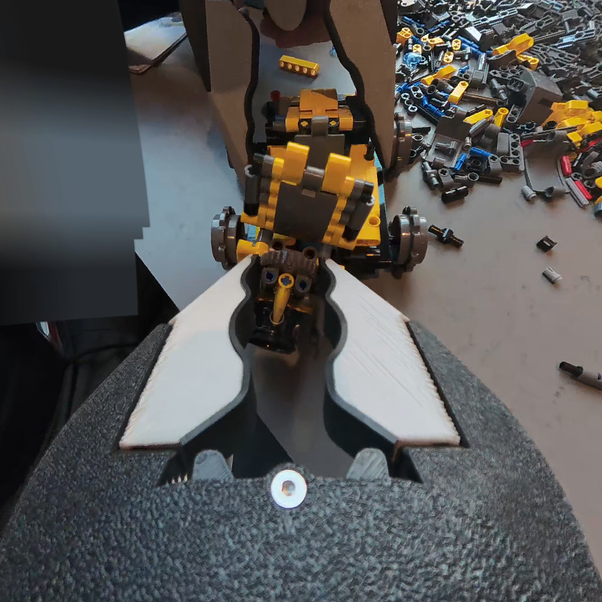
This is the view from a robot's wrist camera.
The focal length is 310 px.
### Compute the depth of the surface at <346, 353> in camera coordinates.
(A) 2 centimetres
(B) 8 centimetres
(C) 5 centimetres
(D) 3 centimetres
B

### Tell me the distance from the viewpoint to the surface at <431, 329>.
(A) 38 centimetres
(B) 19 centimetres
B

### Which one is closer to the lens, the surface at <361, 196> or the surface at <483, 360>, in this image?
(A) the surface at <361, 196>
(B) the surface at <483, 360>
A

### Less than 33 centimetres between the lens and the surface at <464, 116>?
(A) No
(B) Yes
B

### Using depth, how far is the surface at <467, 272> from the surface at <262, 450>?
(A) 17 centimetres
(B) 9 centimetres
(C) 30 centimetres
A

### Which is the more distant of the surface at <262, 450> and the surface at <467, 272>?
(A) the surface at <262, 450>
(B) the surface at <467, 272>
B

